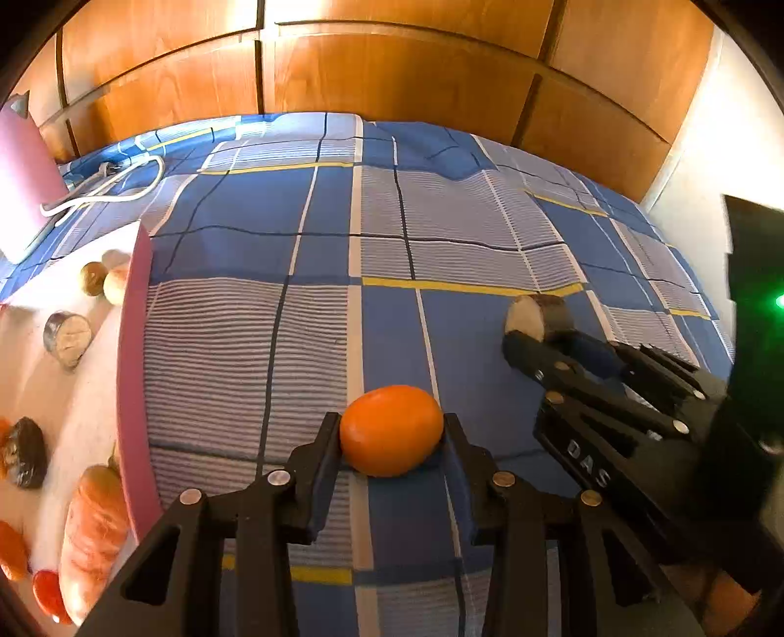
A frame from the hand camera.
The orange — how wide is it in reality?
A. 0.026m B. 0.039m C. 0.012m D. 0.017m
B.

Which is the far one, the orange or the bedsheet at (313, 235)?
A. the bedsheet B. the orange
A.

I'm wondering how far the orange at (392, 429) is from the bedsheet.
A. 0.153m B. 0.040m C. 0.299m D. 0.078m
A.

